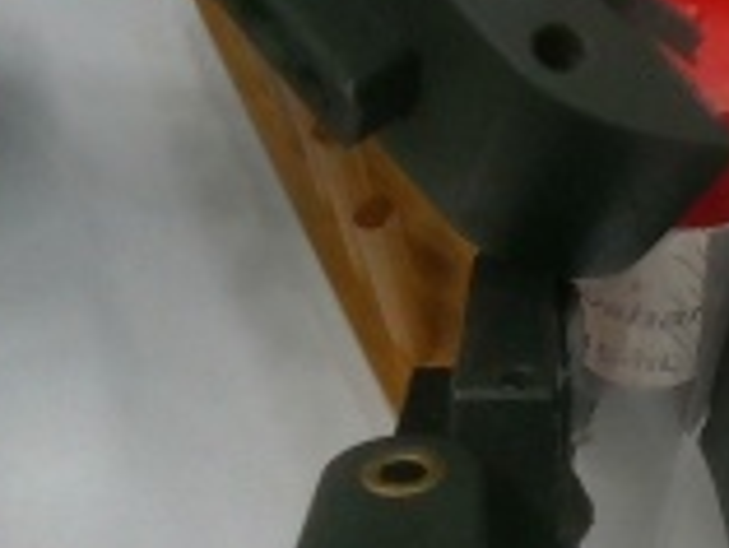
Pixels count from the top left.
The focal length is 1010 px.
The point at (x=146, y=299) appears at a camera distance of 0.318 m.
The distance of the point at (x=39, y=438) from the point at (x=341, y=355) is about 0.084 m.
The point at (x=215, y=327) is at a depth of 0.306 m.
Measured from the camera, the point at (x=341, y=355) is 0.291 m away.
Along the camera's viewing axis, the point at (x=30, y=462) is 0.289 m out.
